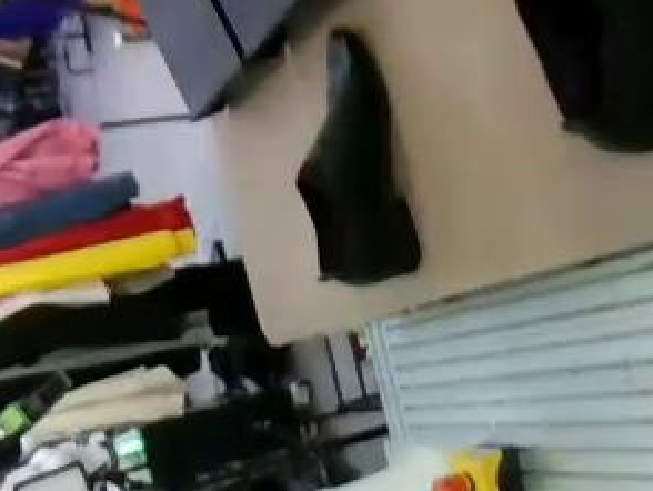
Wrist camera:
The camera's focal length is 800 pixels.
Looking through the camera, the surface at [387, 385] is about 120.3 cm away.
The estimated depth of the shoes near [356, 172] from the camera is 78.0 cm.
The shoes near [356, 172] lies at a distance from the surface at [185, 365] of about 159.0 cm.
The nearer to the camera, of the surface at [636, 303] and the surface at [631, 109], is the surface at [631, 109].
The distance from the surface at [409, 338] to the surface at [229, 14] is 50.5 cm.
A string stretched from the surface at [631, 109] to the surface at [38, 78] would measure 598.6 cm.
